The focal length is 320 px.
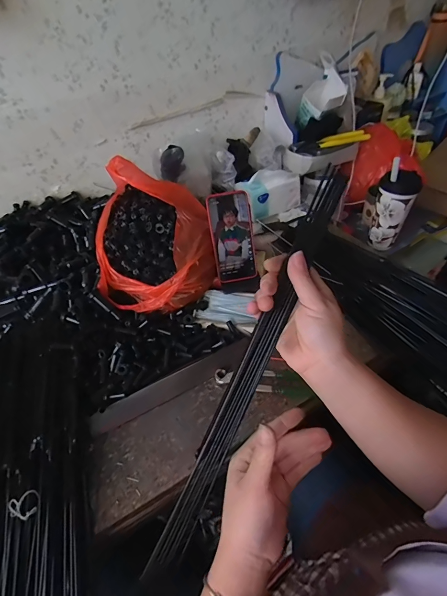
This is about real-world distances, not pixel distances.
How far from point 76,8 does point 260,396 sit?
76.9 cm

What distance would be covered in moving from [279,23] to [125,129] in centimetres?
45.9

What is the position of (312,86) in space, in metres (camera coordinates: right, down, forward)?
(0.232, -0.554, 0.849)

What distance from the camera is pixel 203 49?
73.8cm

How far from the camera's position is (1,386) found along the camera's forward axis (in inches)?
19.21

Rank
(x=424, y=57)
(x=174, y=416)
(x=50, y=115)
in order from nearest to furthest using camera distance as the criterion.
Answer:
(x=174, y=416), (x=50, y=115), (x=424, y=57)

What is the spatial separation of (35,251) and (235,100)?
61.4 centimetres

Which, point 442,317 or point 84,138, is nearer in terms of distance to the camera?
point 442,317

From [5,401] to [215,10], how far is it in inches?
34.05

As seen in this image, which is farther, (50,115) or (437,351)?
(50,115)

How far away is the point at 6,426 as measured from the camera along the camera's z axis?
0.45 metres

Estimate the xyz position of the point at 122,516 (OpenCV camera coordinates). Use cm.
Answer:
(-13.2, 28.4, 42.3)

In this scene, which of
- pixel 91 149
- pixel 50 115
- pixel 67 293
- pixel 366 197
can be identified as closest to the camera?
pixel 67 293

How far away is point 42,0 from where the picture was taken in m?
0.57

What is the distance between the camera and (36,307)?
1.888 ft

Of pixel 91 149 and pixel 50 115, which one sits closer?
pixel 50 115

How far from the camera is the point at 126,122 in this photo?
75.2 cm

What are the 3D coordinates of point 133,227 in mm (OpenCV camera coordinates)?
(-171, -134, 615)

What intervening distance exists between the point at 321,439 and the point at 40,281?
570 millimetres

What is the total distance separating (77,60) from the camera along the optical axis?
64.3cm

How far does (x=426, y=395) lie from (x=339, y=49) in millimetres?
912

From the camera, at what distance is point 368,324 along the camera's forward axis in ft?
1.90

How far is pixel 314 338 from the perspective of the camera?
291 mm
